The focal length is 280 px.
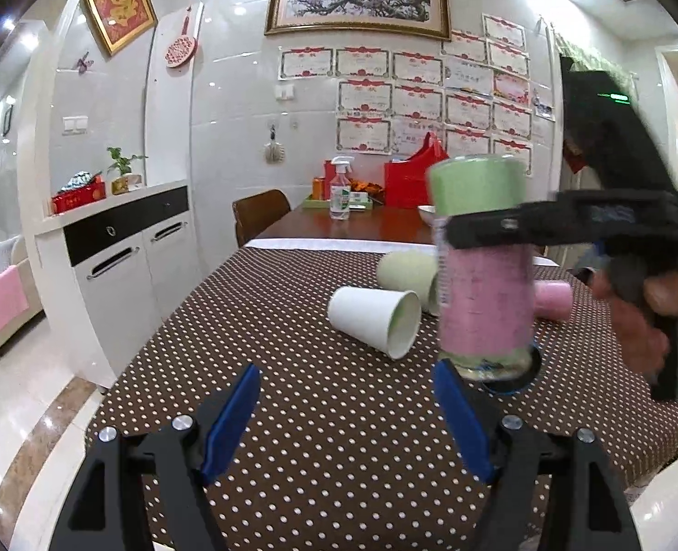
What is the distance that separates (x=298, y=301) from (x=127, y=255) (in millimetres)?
1022

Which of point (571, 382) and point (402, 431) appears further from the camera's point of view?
point (571, 382)

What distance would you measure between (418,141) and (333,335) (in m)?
1.274

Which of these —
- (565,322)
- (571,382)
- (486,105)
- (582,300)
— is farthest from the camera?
(486,105)

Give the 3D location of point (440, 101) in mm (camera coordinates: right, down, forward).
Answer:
(511, -901, 1176)

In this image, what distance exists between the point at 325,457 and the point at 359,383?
8.9 centimetres

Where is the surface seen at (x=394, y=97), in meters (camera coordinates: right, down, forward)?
(0.273, -0.896, 1.194)

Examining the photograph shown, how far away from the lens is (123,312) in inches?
36.77

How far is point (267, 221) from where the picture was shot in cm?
101.4

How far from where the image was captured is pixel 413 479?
0.520 ft

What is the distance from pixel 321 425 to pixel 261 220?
2.854 feet

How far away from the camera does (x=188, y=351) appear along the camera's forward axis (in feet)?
0.934

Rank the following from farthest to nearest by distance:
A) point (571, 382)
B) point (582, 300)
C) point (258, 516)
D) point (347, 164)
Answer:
1. point (347, 164)
2. point (582, 300)
3. point (571, 382)
4. point (258, 516)

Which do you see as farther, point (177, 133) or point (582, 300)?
point (177, 133)

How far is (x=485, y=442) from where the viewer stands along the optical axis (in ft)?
0.203

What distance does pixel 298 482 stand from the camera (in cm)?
15.8

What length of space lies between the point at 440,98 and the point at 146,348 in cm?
153.0

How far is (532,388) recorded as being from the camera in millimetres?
231

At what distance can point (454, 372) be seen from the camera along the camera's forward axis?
3.88 inches

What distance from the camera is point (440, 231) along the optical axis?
0.161 metres

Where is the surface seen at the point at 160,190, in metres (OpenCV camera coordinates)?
(-0.886, -0.433, 1.157)

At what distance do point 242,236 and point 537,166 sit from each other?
1.575 m
